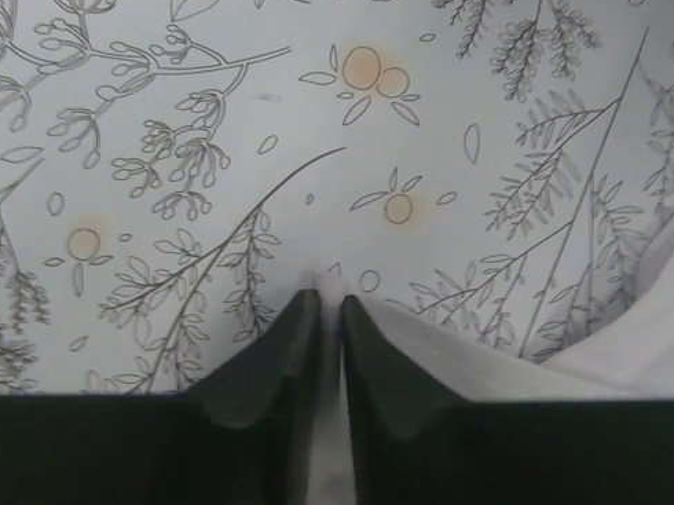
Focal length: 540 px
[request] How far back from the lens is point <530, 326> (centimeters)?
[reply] Approximately 15.8 centimeters.
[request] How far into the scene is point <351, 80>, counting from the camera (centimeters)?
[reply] Around 15.6 centimeters.
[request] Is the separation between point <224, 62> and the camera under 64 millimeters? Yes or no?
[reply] no
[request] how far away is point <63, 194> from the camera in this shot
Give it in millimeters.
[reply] Approximately 150 millimeters.
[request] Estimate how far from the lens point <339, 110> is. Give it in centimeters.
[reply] It's roughly 15.5 centimeters from the lens.
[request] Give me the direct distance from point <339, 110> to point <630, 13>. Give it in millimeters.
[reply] Somewhere around 94 millimeters.
